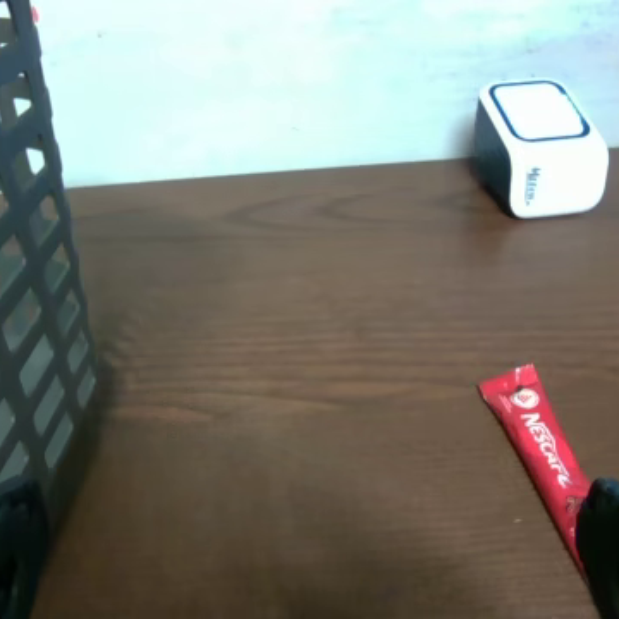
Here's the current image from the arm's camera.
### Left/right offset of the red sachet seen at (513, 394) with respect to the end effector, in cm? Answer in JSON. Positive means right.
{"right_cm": 11.5}

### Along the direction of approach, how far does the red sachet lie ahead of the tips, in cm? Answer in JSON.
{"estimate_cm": 19.0}

